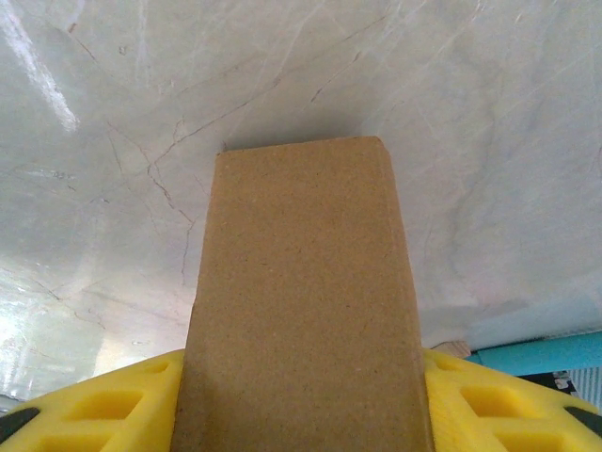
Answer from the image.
Tell me how far into the scene the point at (x=585, y=171) sits, measured from the camera. Give it in millimetres. Digits only.
Answer:
154
In three-dimensional space, how far apart are the point at (x=547, y=232) and the point at (x=585, y=171) (millimetres)? Digits only.
Answer:
52
Which is further into the scene, the point at (x=323, y=276) or the point at (x=547, y=232)?
Answer:
point at (x=547, y=232)
For the point at (x=410, y=281) and the point at (x=594, y=283), which is farther from the camera?
Answer:
point at (x=594, y=283)
Find the distance between the point at (x=368, y=263) and the camera. Give it in millimetres. Digits only.
Answer:
82
